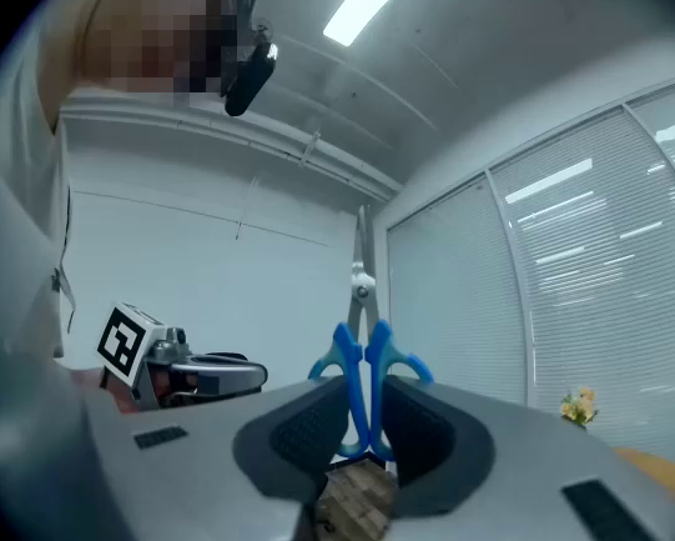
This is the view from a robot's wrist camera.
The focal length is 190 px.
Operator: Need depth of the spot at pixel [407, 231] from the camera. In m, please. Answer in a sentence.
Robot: The spot at pixel [407, 231] lies at roughly 1.68 m from the camera.
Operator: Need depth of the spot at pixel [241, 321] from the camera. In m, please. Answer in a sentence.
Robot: The spot at pixel [241, 321] lies at roughly 1.32 m from the camera.
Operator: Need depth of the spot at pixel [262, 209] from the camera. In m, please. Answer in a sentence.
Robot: The spot at pixel [262, 209] lies at roughly 1.68 m from the camera.
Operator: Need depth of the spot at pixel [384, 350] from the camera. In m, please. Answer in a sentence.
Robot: The spot at pixel [384, 350] lies at roughly 0.10 m from the camera.
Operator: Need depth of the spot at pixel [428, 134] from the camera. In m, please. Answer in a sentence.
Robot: The spot at pixel [428, 134] lies at roughly 1.59 m from the camera.
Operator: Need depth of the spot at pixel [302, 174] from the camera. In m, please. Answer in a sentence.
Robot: The spot at pixel [302, 174] lies at roughly 2.03 m from the camera.
